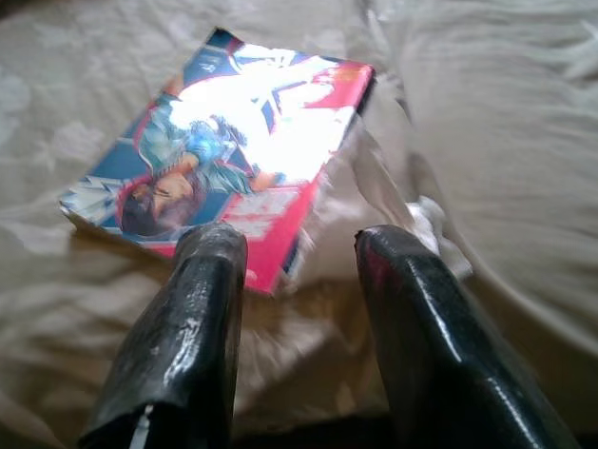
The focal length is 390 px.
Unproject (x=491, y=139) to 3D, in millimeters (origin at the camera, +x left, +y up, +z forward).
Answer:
(-129, 57, 245)

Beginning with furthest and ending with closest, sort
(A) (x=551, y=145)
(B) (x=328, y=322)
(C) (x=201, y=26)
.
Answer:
(C) (x=201, y=26) → (A) (x=551, y=145) → (B) (x=328, y=322)

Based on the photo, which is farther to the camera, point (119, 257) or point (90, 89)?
point (90, 89)

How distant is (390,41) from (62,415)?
1.087 ft

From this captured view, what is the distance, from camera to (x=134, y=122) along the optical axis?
0.233 metres

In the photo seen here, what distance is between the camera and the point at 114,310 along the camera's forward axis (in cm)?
19.5

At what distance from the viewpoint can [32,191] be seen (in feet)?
0.738

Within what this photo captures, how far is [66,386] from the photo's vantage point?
193 mm

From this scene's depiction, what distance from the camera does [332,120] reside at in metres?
0.236

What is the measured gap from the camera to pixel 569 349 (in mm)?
196

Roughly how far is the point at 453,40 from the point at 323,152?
0.548 feet

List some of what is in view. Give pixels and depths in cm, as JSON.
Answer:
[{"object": "book", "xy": [231, 148], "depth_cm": 22.7}]

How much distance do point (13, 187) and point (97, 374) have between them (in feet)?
0.418

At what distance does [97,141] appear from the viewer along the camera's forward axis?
24.2cm

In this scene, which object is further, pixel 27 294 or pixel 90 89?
pixel 90 89

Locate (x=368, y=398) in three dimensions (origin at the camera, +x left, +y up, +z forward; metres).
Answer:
(-0.039, -0.096, 0.206)

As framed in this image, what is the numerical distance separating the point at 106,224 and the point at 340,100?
0.530 ft

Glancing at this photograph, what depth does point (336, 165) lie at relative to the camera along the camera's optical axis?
171 millimetres
